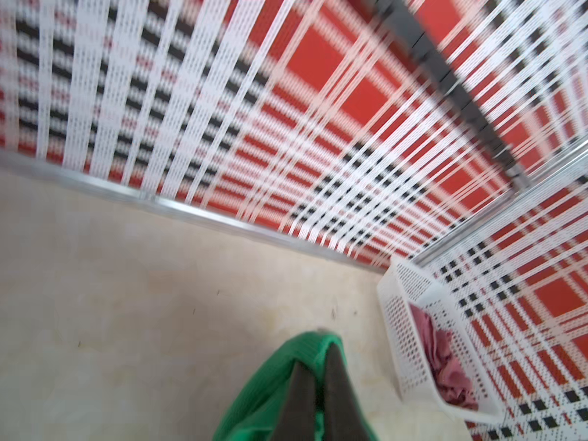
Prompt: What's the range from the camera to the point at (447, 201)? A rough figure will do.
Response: About 67 centimeters.

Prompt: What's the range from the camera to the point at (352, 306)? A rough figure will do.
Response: About 62 centimeters.

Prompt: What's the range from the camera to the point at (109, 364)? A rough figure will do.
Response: About 32 centimeters.

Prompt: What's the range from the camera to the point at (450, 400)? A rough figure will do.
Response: About 54 centimeters.

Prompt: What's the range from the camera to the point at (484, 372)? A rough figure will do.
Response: About 58 centimeters.

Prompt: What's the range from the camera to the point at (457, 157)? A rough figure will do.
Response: About 55 centimeters.

